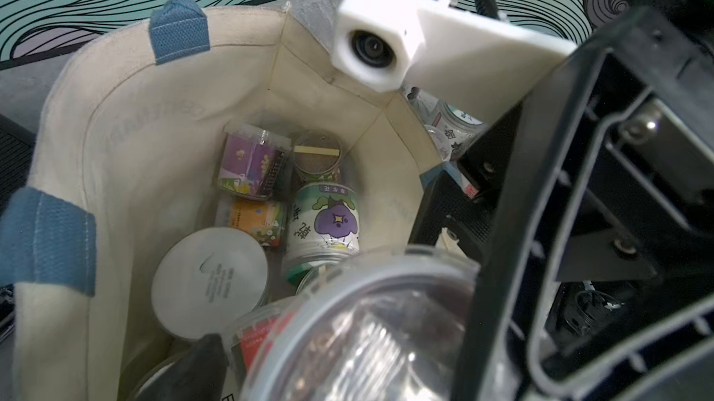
fingertip line-up move for the blue strap near <43, 239> (centimetres; positive means right and down): -13.6, -0.4
fingertips to the blue strap near <43, 239> along approach axis (centimetres): 3.9
the canvas bag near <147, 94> distance from viewpoint (centimetres): 22.8
in-plane offset from the gripper axis to the canvas bag (centimetres; count right and down as positive): -16.7, -2.6
